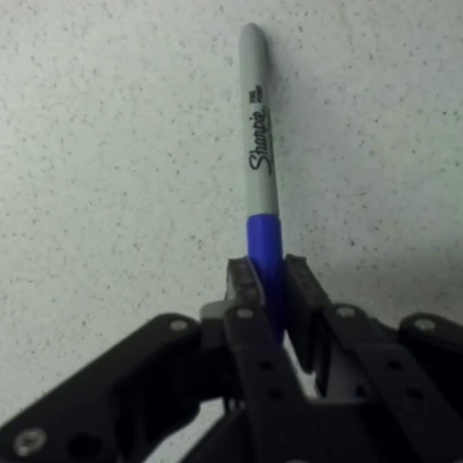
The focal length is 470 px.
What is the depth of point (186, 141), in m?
0.219
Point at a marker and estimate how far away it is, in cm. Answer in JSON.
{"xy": [263, 233], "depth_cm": 17.2}
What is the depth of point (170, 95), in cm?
21.6
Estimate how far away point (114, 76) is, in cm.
22.0
